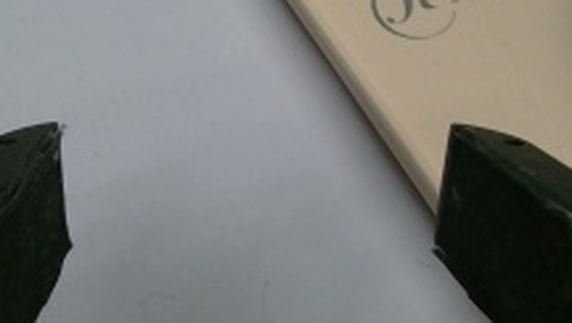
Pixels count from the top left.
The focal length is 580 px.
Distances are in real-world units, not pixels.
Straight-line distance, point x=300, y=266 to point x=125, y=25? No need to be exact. 4in
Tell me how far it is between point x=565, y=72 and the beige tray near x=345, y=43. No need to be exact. 3in
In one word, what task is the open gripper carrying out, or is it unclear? Unclear
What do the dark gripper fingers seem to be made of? They seem to be made of hard plastic.
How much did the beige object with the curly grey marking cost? Can't tell from the photo.
